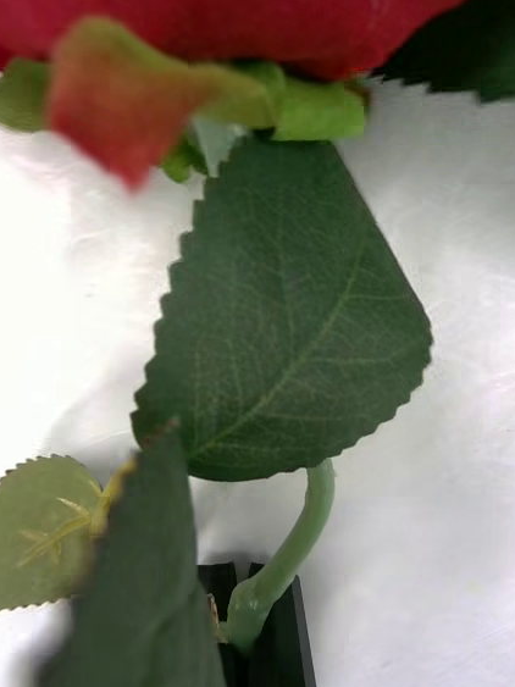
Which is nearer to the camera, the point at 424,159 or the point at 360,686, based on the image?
the point at 424,159

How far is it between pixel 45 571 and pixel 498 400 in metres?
0.105

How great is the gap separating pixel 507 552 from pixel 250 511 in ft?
0.185

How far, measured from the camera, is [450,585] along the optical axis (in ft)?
0.349

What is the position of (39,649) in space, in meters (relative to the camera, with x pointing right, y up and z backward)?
(-0.052, -0.073, -0.112)

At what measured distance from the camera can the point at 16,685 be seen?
11.4 cm

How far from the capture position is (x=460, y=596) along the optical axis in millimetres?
107

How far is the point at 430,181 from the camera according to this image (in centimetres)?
9.2

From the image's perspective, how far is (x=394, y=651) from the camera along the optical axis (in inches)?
4.32

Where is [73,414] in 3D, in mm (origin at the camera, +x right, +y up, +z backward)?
(-39, -15, -101)

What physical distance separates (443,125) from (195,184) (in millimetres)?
48

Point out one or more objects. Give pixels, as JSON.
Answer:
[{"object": "bloom", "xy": [222, 0]}, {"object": "broad serrated leaf", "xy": [289, 317]}]

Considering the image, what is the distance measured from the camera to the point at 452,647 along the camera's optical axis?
4.29 inches

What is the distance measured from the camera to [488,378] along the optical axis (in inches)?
3.87

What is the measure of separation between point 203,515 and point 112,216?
0.066m

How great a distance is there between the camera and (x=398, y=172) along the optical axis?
92mm
